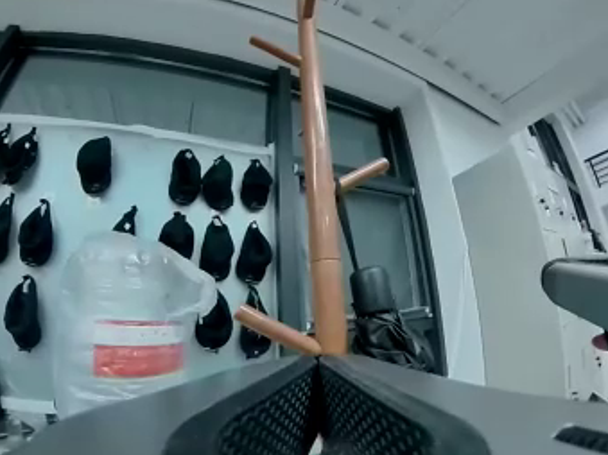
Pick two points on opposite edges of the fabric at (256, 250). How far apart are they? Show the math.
True size: about 21.4 cm
Opposite edges: (246, 281), (262, 233)
Size in pixels = sqrt((262 - 246)^2 + (281 - 233)^2) = 51 px
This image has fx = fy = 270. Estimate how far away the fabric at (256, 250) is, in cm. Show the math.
Distance = focal length * true size / size in pixels = 270 * 21.4 / 51 = 113.3 cm
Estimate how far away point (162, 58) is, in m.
1.25
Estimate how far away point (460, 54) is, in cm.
174.3
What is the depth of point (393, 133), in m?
1.93
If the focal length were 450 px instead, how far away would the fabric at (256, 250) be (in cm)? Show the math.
Distance = focal length * true size / size in pixels = 450 * 21.4 / 51 = 188.8 cm
